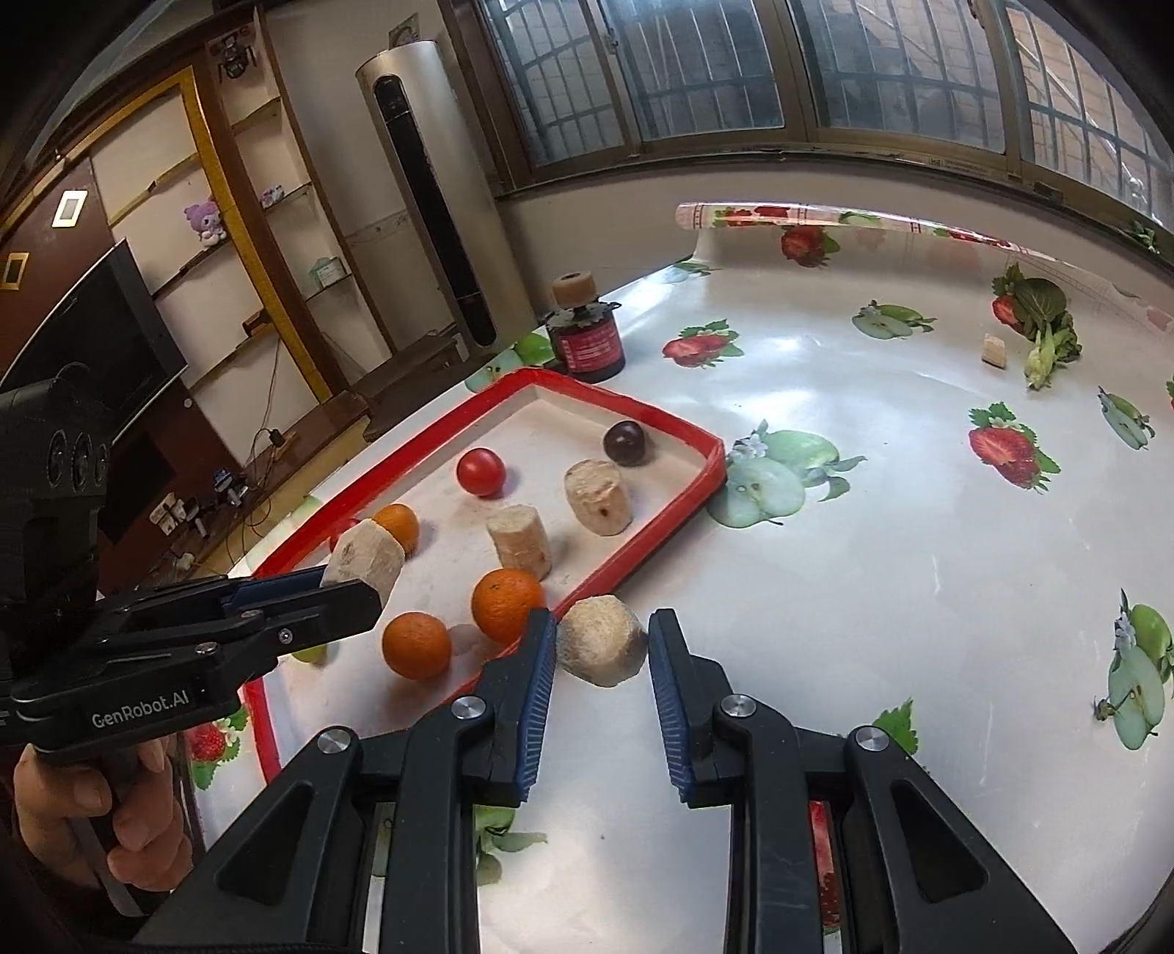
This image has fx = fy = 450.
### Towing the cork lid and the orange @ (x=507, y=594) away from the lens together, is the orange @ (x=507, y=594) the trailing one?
yes

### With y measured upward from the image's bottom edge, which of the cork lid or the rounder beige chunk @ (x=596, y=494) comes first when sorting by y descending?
the cork lid

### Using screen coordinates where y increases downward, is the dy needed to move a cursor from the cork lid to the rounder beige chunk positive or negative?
positive

